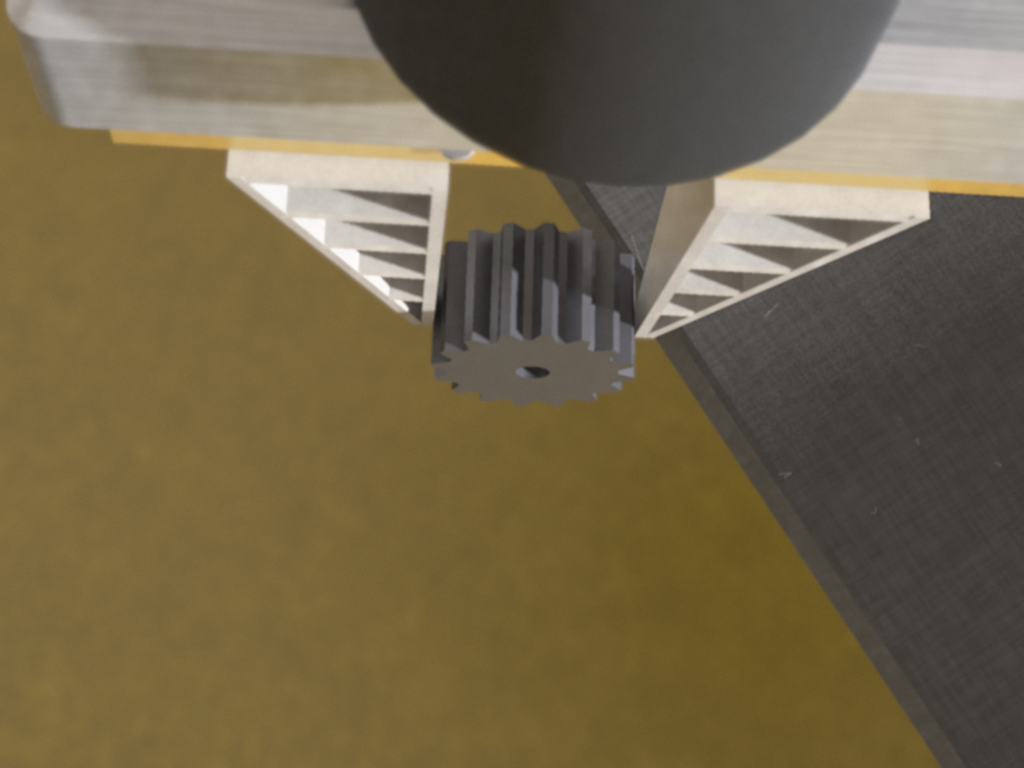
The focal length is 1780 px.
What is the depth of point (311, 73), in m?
0.210
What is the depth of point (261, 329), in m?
1.424
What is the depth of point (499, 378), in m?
0.315
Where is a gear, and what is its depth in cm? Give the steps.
Pixel: (534, 315)
Edges: (434, 312), (633, 315)
Apparent size = sqrt((633 - 434)^2 + (315 - 312)^2) = 199 px
True size ≈ 3.5 cm
Distance from the camera = focal length * true size / apparent size = 1780 * 3.5 / 199 = 31.3 cm
